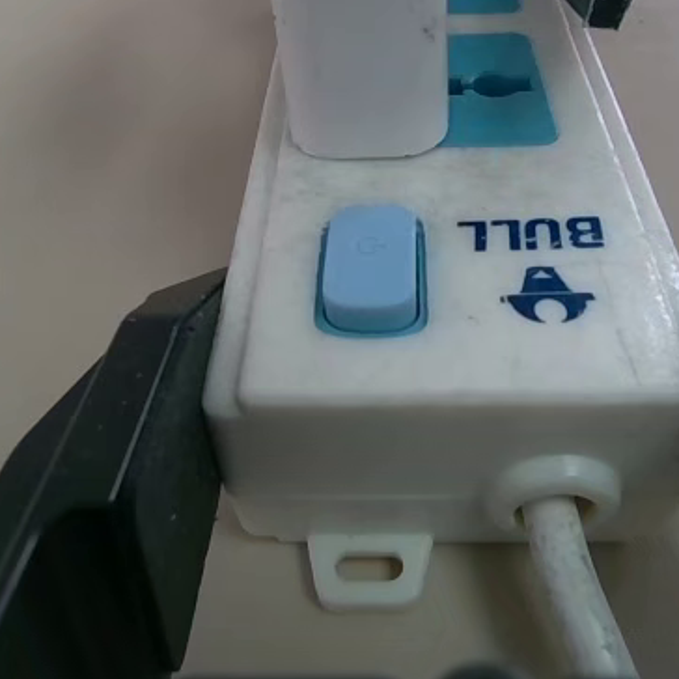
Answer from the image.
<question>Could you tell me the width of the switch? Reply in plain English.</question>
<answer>Best guess: 1.1 cm.</answer>
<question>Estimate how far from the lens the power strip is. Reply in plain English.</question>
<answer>The power strip sits about 8.4 cm away.</answer>
